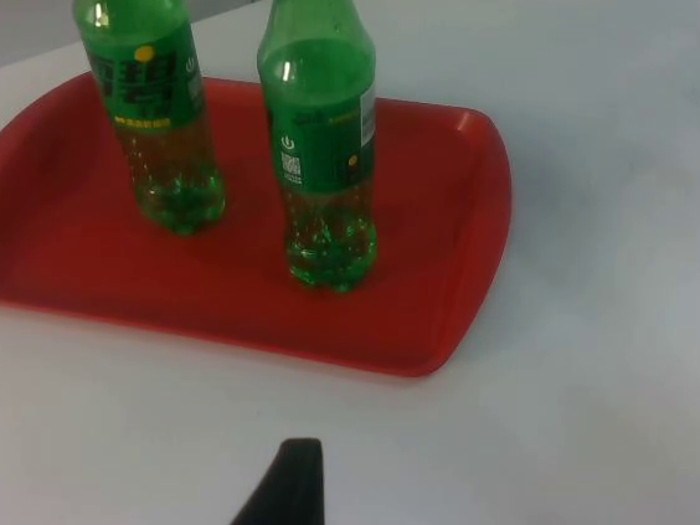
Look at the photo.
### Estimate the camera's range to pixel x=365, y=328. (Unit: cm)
48.3

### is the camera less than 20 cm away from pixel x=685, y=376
No

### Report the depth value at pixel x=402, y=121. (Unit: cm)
60.9

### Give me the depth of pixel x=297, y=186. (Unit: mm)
438

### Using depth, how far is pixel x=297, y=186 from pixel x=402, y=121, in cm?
19.8

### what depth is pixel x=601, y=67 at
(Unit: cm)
66.5

